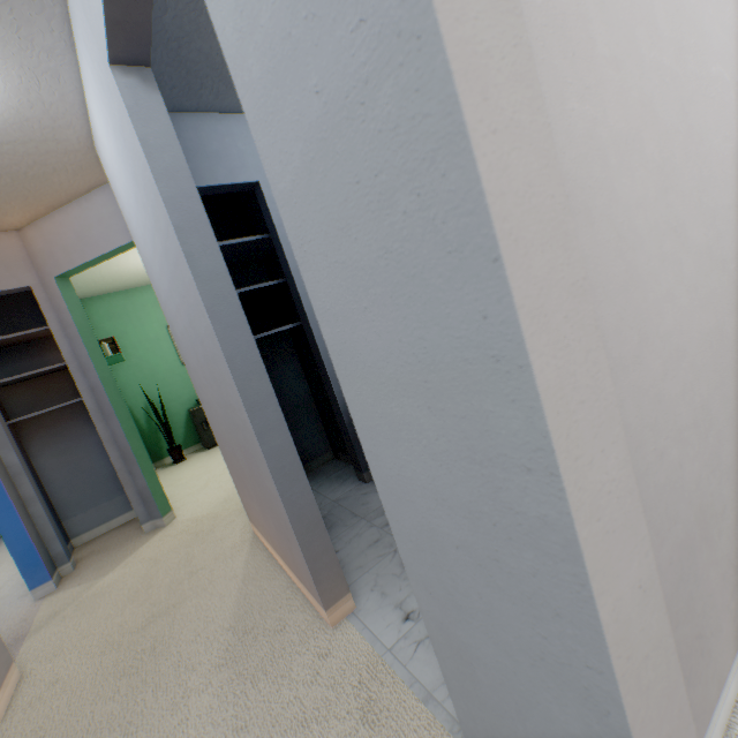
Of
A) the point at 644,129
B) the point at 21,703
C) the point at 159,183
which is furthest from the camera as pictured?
the point at 21,703

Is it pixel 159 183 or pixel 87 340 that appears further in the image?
pixel 87 340

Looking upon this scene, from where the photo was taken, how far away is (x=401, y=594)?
1504mm

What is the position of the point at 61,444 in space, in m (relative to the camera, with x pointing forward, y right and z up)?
(3.24, -2.70, -0.66)

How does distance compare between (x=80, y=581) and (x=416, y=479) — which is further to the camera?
(x=80, y=581)

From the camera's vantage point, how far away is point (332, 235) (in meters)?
0.49

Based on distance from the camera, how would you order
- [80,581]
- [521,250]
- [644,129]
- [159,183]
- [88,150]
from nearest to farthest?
[521,250], [644,129], [159,183], [88,150], [80,581]

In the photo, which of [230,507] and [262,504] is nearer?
[262,504]

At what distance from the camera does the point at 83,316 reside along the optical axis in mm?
2865

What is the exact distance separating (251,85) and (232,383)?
100 centimetres

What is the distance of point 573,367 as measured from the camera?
1.15 ft

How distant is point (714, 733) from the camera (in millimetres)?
791

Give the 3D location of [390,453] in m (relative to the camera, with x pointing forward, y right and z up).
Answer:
(0.57, 0.03, -0.13)

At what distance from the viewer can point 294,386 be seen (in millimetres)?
3115

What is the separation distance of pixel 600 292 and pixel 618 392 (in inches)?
7.0

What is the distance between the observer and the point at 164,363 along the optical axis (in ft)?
17.7

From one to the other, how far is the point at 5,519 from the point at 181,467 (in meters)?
2.37

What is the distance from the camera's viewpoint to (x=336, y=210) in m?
0.46

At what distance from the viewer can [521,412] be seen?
342mm

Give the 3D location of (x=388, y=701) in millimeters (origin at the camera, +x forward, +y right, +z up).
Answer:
(1113, 57, -1004)

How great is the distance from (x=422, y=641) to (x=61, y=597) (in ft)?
8.39

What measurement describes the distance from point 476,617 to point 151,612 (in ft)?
6.98

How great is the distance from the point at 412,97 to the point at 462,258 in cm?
14
